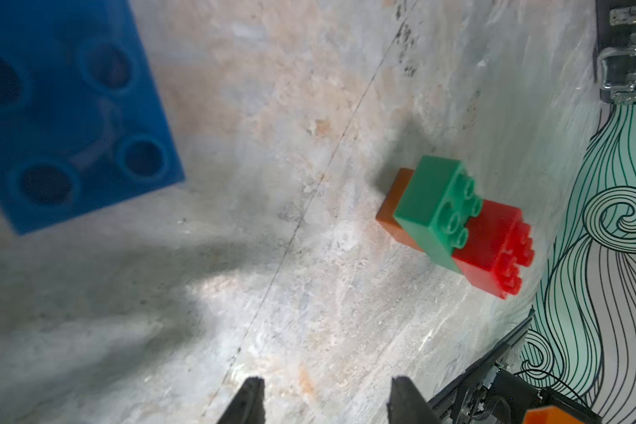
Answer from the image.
### In your own frame, how far and which ways do you need to move to touch the green lego brick @ (x=438, y=203)? Use inches. Answer in a sentence.
From the current fingertip position, the green lego brick @ (x=438, y=203) is reached by moving 1.9 in to the right, 1.5 in up and 2.1 in forward.

